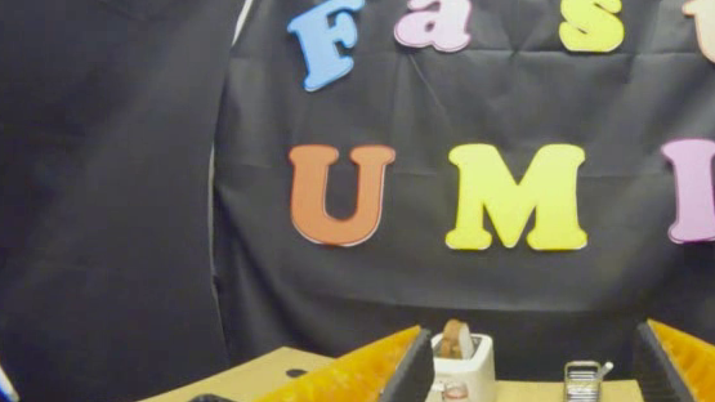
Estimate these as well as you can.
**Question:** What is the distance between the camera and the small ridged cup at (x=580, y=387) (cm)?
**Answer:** 60.1 cm.

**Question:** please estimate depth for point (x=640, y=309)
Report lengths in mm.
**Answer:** 780 mm.

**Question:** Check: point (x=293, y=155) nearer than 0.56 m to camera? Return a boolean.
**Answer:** False

